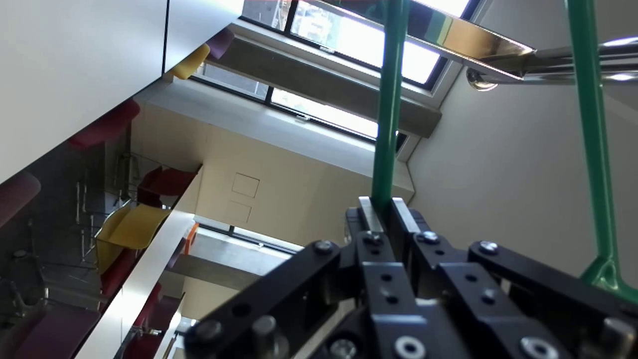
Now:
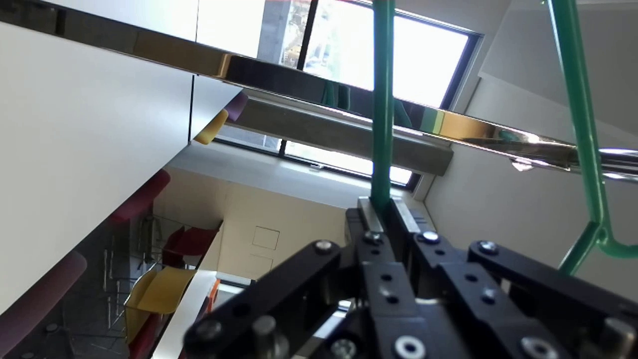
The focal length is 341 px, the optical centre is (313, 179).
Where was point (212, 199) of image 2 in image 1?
[192, 141]
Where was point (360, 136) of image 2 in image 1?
[351, 90]
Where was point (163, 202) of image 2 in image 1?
[140, 139]
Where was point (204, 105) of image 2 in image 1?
[181, 38]
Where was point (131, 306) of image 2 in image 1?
[102, 239]
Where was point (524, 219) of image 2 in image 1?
[499, 185]
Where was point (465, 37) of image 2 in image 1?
out of view
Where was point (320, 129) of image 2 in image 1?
[309, 78]
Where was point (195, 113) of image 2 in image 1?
[170, 44]
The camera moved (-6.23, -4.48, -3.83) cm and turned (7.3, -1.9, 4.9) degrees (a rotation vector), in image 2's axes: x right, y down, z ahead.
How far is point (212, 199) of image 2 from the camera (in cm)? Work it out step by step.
Same point in image 1: (192, 141)
Lens distortion: small
Without the rotation = (192, 141) rotated by (-7.3, 1.9, -4.9) degrees = (204, 195)
Disparity in x = 204 - 212 = -8 px, too small to triangulate
Estimated depth ≈ 342.4 cm
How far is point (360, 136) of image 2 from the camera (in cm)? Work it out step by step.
Same point in image 1: (351, 90)
Lens distortion: small
Without the rotation = (351, 90) rotated by (-7.3, 1.9, -4.9) degrees = (356, 132)
Disparity in x = 356 - 360 = -4 px, too small to triangulate
Estimated depth ≈ 341.4 cm
